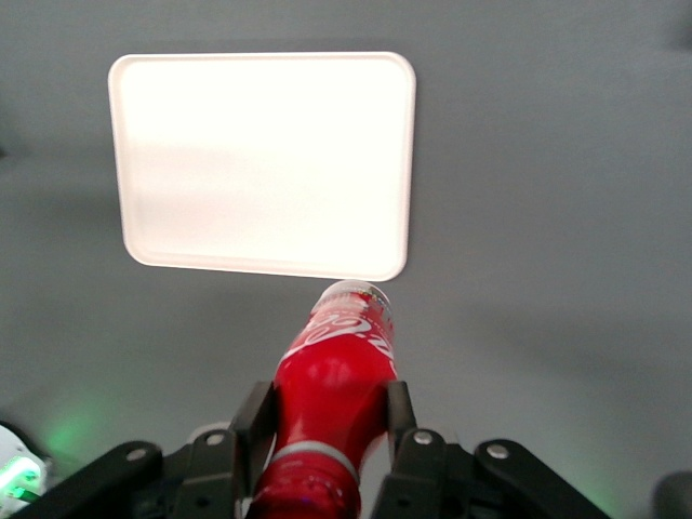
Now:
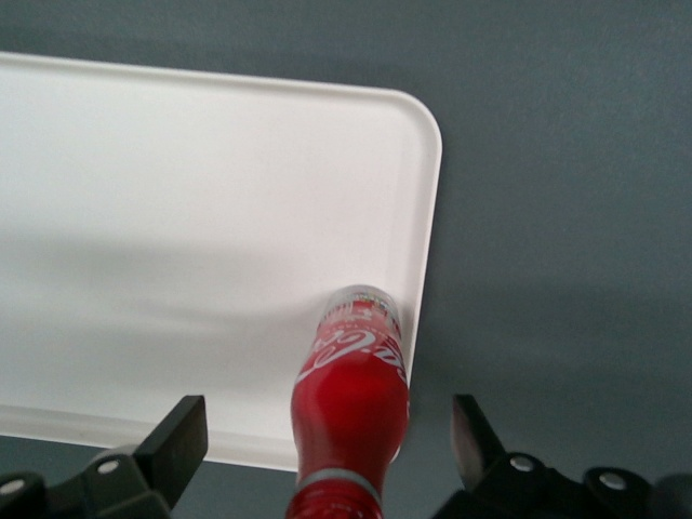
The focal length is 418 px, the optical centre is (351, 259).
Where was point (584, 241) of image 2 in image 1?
[505, 128]
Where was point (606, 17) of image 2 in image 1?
out of view
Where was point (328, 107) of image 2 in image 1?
[352, 65]
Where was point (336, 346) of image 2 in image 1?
moved
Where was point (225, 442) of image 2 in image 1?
[304, 268]
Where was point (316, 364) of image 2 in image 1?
moved
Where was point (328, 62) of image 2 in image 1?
[350, 39]
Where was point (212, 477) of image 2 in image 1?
[297, 292]
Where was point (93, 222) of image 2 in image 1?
[229, 141]
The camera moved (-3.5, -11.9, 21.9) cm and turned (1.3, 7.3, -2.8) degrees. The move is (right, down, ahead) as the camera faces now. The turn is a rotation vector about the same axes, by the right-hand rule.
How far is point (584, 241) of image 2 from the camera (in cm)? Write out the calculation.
Match in image 1: (505, 128)
Lens distortion: small
Corrected for the turn = (505, 128) rotated by (-1.3, -7.3, 2.8) degrees = (452, 149)
Disparity in x = 452 - 584 = -132 px
Pixels from centre = 452 - 351 = 101 px
Depth = (focal length × move right - pixels from centre × move ahead) / disparity = (418 × (-3.5) - 101 × 21.9) / (-132) = (-1463 - 2211.9) / (-132) = -3674.9 / (-132) = 27.8 cm
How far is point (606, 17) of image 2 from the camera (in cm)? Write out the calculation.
Match in image 1: out of view, so can't triangulate
Depth ≈ 24.9 cm
